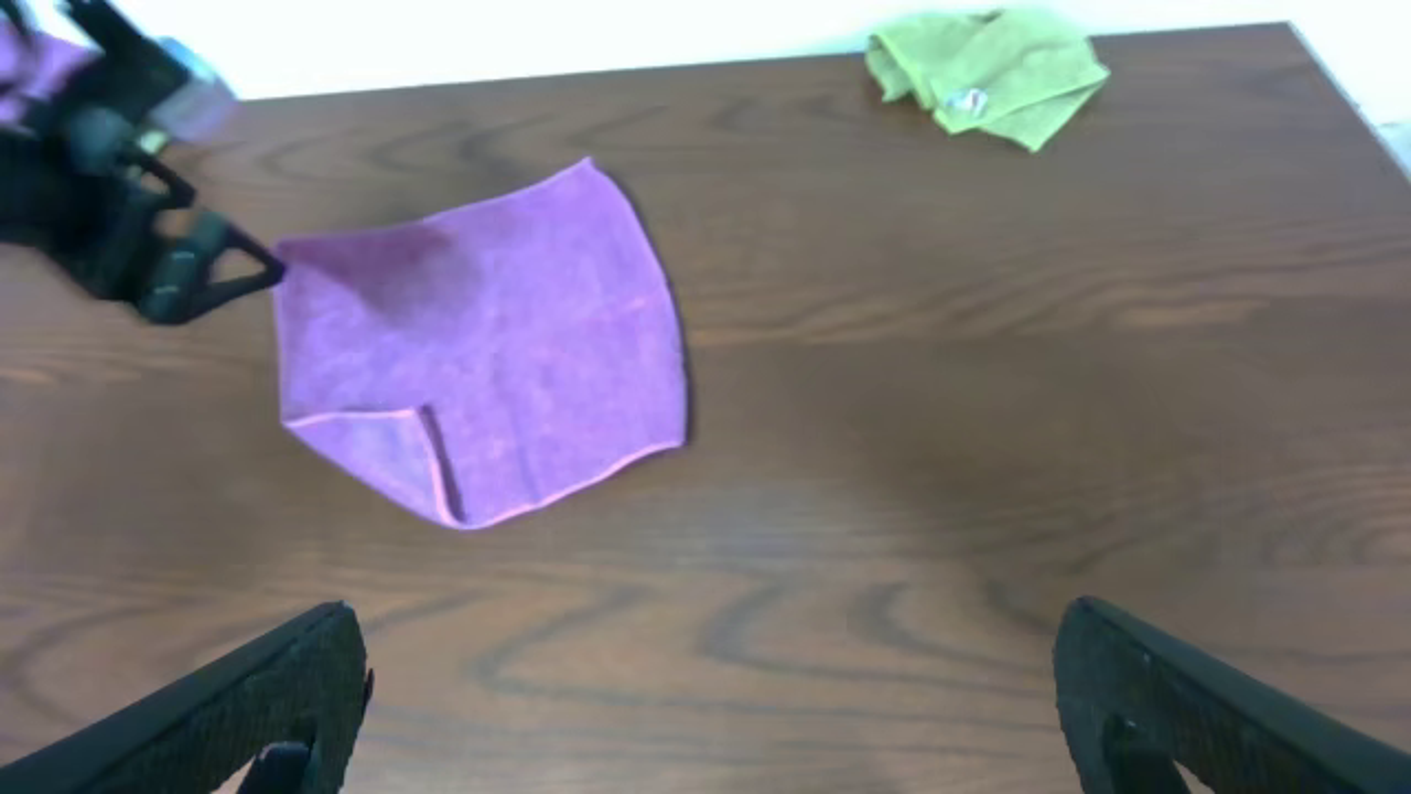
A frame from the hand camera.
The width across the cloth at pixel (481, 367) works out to 30.3 centimeters.
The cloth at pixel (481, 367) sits 53.8 centimeters from the camera.
